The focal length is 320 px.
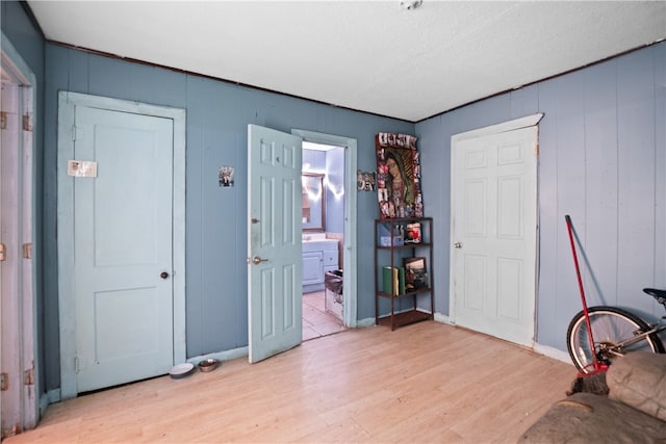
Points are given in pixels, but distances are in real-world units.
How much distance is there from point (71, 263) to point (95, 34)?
156cm

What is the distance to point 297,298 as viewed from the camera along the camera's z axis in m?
3.16

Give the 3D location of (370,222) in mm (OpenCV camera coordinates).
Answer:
(451, 0, 3760)

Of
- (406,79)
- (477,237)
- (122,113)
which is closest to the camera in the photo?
(122,113)

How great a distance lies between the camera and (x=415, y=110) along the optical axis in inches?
144

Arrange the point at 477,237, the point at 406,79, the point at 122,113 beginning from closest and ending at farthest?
the point at 122,113 < the point at 406,79 < the point at 477,237

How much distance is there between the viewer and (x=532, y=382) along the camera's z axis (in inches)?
95.1

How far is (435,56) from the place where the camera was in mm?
2408

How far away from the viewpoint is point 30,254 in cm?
188

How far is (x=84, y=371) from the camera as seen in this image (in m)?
2.27

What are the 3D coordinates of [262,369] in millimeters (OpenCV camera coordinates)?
(-590, 1242, 2658)

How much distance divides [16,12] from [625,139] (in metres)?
4.04

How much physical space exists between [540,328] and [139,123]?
386 cm

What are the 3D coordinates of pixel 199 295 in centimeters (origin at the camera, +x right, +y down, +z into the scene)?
(-114, 63, 270)

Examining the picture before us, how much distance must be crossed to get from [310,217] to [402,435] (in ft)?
14.3

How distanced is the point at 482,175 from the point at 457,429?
2452 mm

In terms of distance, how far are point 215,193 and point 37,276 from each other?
1281 millimetres

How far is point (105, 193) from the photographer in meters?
2.32

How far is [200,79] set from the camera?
8.82ft

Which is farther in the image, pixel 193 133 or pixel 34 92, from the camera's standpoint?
pixel 193 133

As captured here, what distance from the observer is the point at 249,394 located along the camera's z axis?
2.28 m

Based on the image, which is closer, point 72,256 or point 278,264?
point 72,256

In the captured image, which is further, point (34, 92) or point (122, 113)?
point (122, 113)
